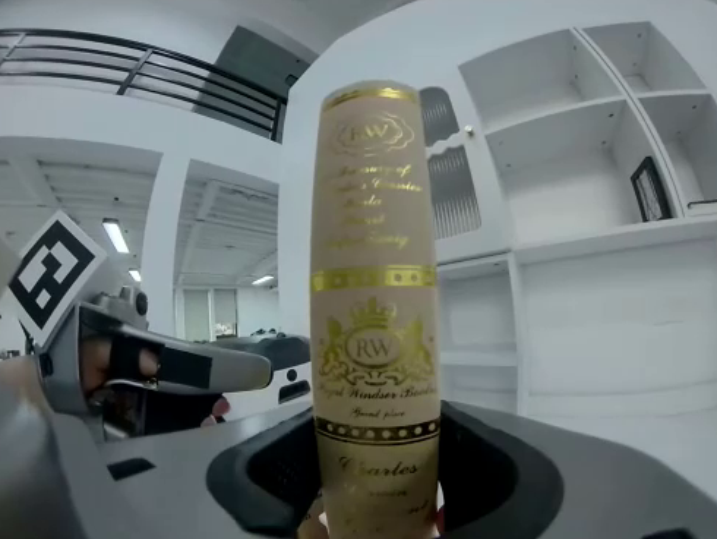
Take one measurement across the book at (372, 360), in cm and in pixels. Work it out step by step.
True size ≈ 4.2 cm
Opposite edges: (312, 362), (438, 358)
Apparent size = sqrt((438 - 312)^2 + (362 - 358)^2) = 126 px
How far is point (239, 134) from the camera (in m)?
1.496
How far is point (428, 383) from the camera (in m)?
0.069
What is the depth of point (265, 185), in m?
1.764
